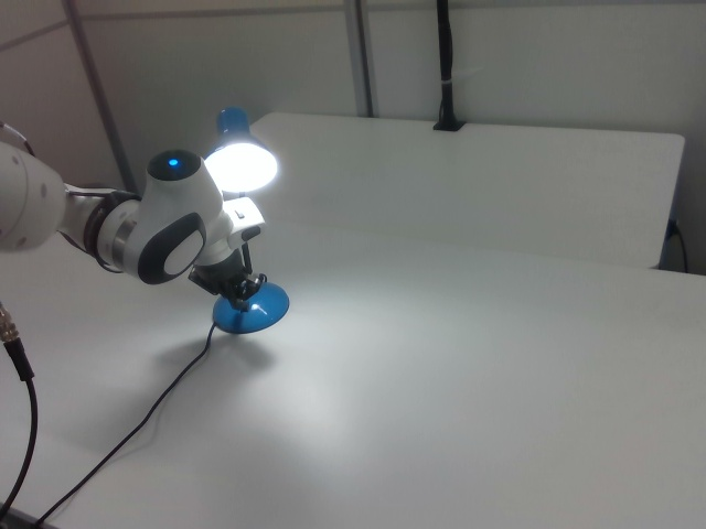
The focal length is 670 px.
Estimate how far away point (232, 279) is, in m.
1.084
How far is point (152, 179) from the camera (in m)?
0.872
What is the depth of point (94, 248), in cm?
89.7
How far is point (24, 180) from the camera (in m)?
0.648
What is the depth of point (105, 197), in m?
0.904
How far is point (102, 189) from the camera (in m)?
0.926
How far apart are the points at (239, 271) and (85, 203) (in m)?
0.267
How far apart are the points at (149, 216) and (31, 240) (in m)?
0.206
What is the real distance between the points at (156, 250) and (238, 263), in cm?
21.0
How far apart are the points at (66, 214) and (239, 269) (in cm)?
38.4
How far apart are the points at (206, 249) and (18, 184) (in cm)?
35.4
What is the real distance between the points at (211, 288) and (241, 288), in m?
0.050
